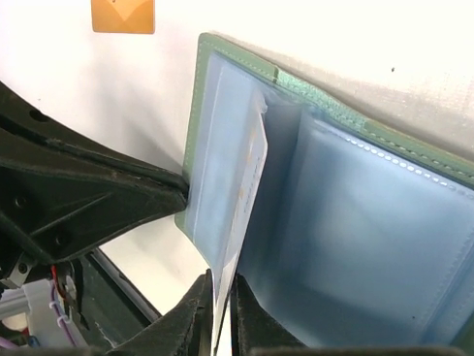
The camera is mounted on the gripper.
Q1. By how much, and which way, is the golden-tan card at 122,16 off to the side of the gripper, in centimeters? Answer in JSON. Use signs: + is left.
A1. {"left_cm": 6.1}

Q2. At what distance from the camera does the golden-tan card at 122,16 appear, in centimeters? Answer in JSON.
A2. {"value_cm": 22.4}

